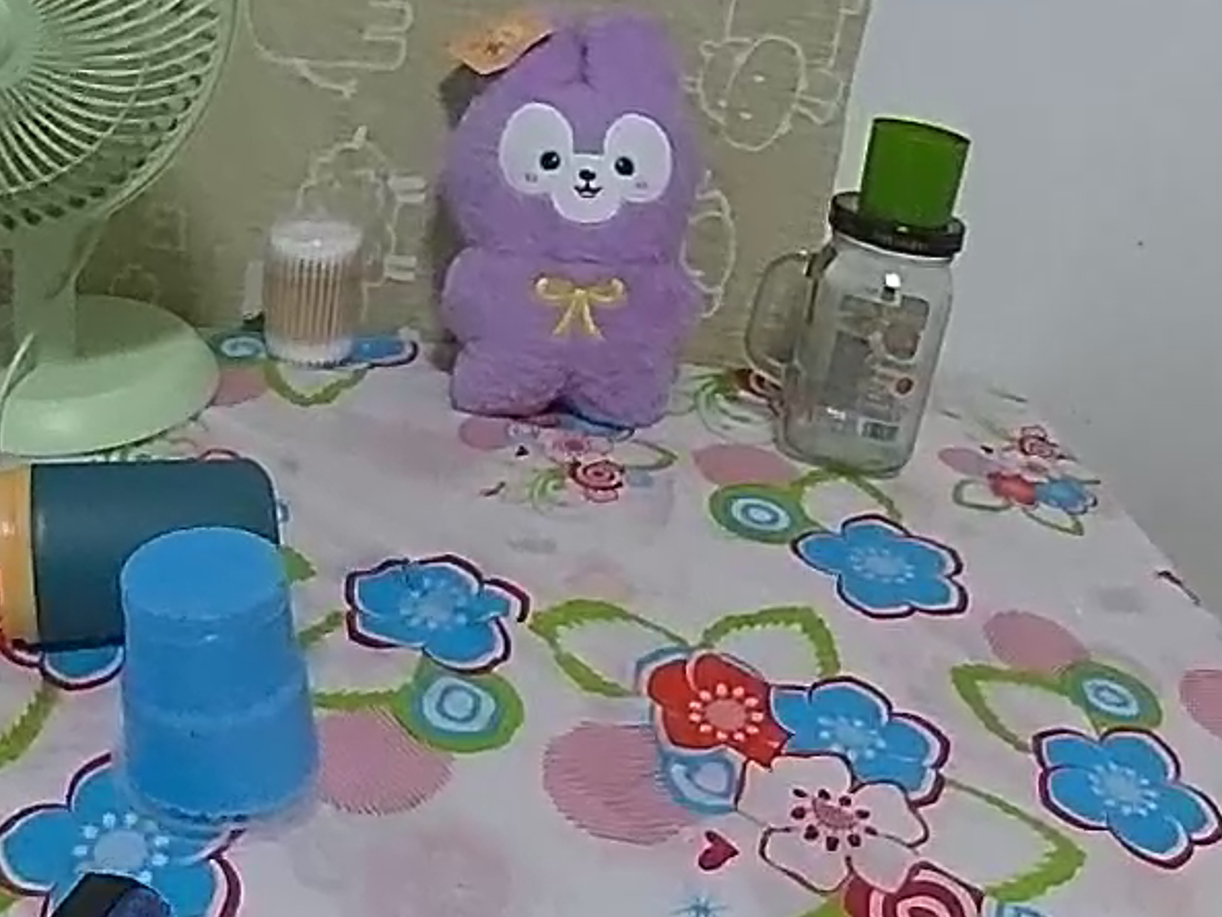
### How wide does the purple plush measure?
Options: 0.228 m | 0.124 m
0.124 m

